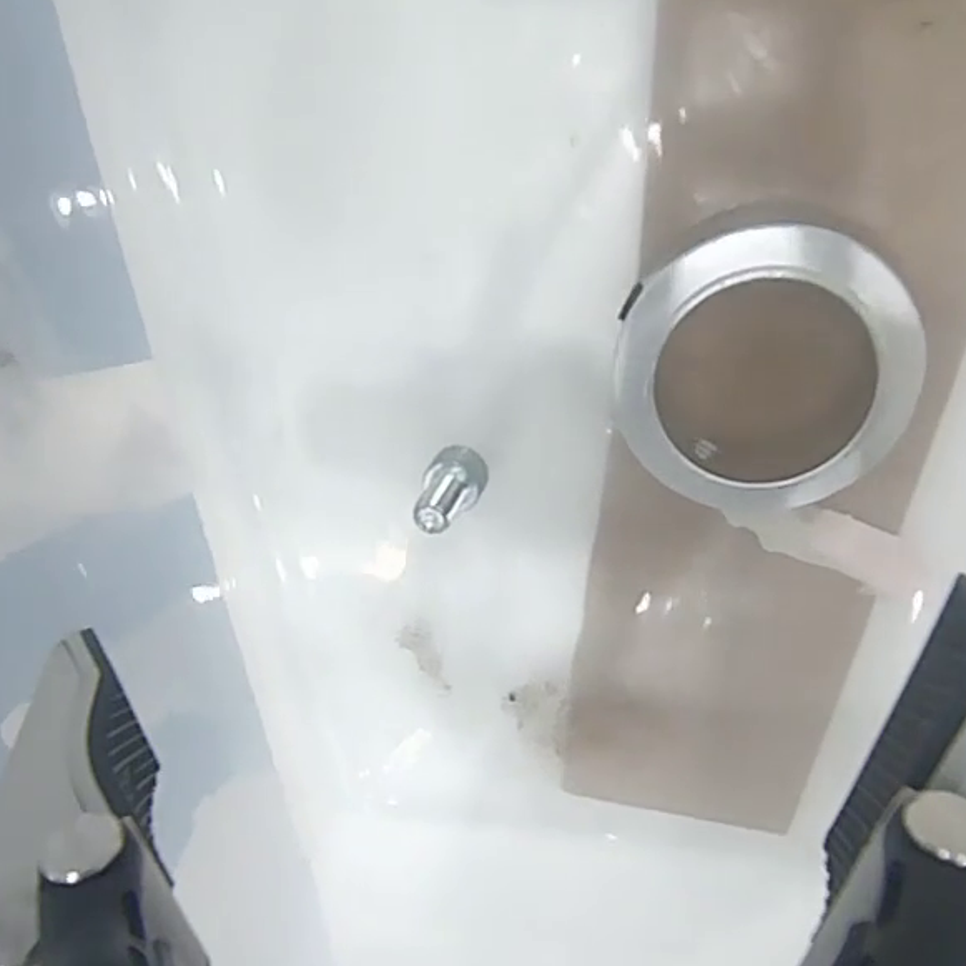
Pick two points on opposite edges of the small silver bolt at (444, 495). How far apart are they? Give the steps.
True size ≈ 2.0 cm
Opposite edges: (421, 531), (475, 449)
Size in pixels = sqrt((475 - 421)^2 + (531 - 449)^2) = 98 px
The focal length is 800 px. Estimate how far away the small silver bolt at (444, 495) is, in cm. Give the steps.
Depth = focal length * true size / size in pixels = 800 * 2.0 / 98 = 16.3 cm
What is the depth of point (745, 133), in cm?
12.5
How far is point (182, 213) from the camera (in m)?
0.148
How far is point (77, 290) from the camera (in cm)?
14.3
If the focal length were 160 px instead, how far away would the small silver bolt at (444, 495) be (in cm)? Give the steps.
Depth = focal length * true size / size in pixels = 160 * 2.0 / 98 = 3.3 cm
